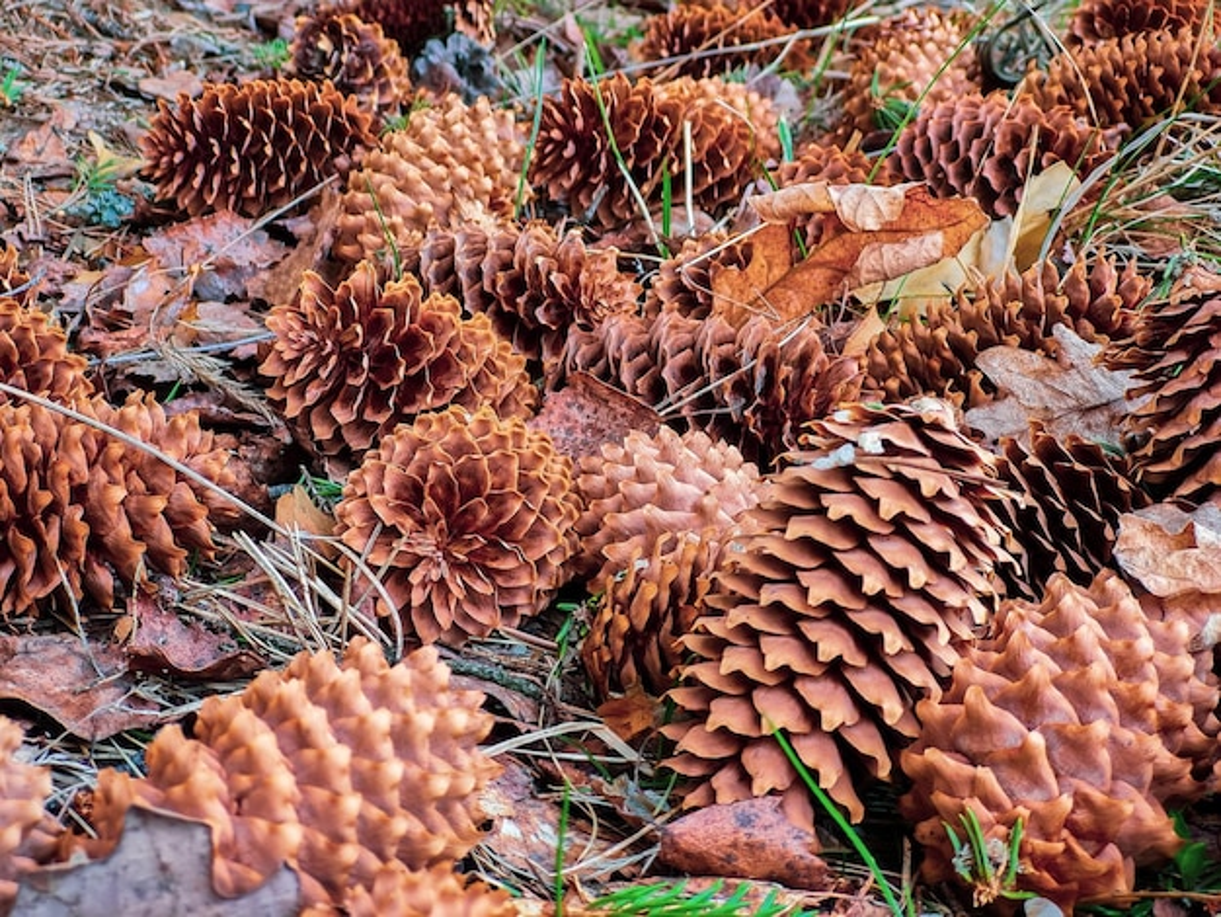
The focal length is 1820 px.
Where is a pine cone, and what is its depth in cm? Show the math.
Pixel: (841, 609)
Opposite edges: (728, 800), (946, 406)
Size in the image = sqrt((946 - 728)^2 + (800 - 406)^2) = 450 px
True size: about 10.0 cm
Depth = focal length * true size / size in the image = 1820 * 10.0 / 450 = 40.4 cm
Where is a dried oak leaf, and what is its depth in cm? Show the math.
Pixel: (857, 240)
Opposite edges: (720, 279), (978, 205)
Size in the image = sqrt((978 - 720)^2 + (279 - 205)^2) = 268 px
True size: about 7.7 cm
Depth = focal length * true size / size in the image = 1820 * 7.7 / 268 = 52.3 cm
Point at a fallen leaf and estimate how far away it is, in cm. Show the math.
Pixel: (1052, 393)
Opposite edges: (972, 408), (1138, 402)
Size in the image = sqrt((1138 - 972)^2 + (408 - 402)^2) = 166 px
True size: about 4.3 cm
Depth = focal length * true size / size in the image = 1820 * 4.3 / 166 = 47.1 cm
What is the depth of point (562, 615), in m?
0.48
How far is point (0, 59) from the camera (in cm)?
66.7
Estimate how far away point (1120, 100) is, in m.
0.61
